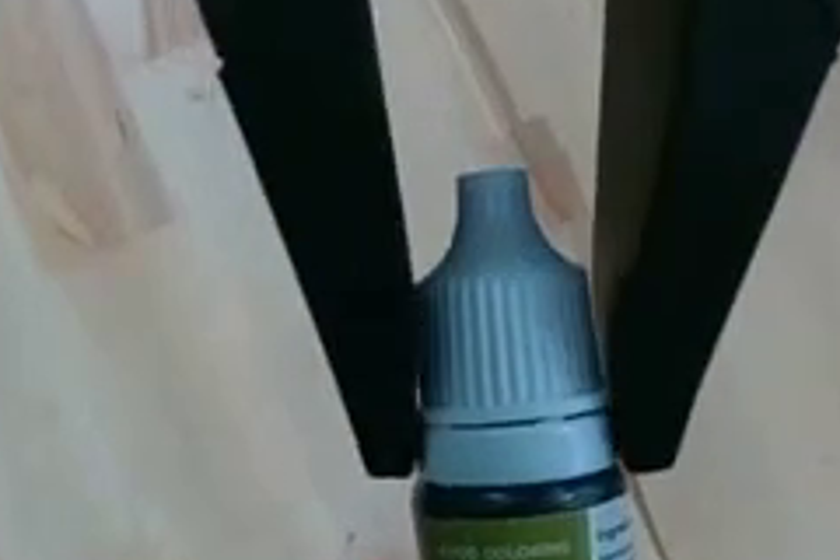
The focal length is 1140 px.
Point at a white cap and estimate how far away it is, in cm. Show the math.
Location: (509, 355)
Opposite edges: (492, 169), (515, 420)
Apparent span = √((515 - 492)² + (420 - 169)²) = 252 px
Actual span ≈ 2.1 cm
Distance from the camera = focal length · actual span / apparent span = 1140 · 2.1 / 252 = 9.5 cm
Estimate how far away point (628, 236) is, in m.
0.09
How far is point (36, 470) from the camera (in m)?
0.33
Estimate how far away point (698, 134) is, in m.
0.08
